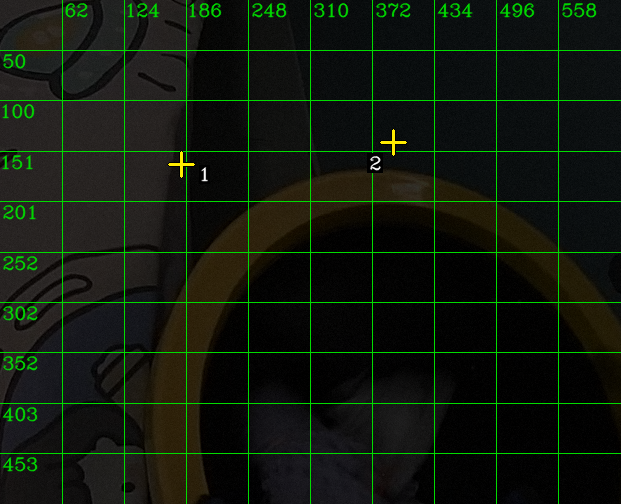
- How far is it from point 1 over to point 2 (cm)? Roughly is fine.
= 49
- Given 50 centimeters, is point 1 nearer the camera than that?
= Yes
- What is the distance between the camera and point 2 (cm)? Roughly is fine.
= 79
